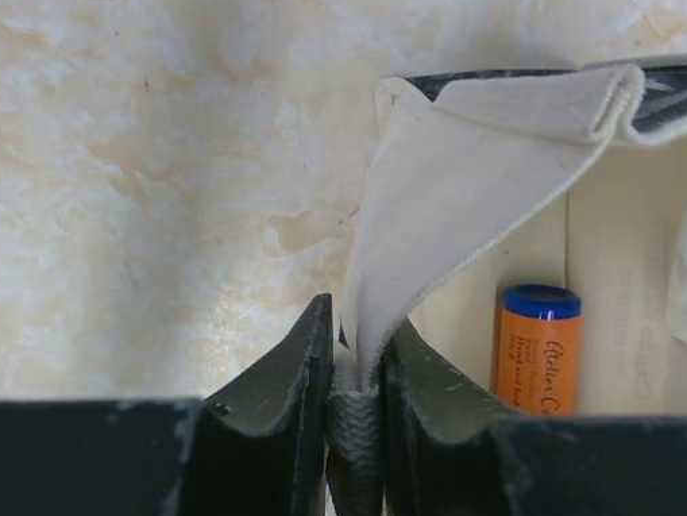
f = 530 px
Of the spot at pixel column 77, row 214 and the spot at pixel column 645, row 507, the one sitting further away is the spot at pixel column 77, row 214.
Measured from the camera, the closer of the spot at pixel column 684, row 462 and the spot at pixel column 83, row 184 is the spot at pixel column 684, row 462.
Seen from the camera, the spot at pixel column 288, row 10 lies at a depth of thirteen inches.
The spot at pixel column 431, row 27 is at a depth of fourteen inches.
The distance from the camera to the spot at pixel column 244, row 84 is fourteen inches.
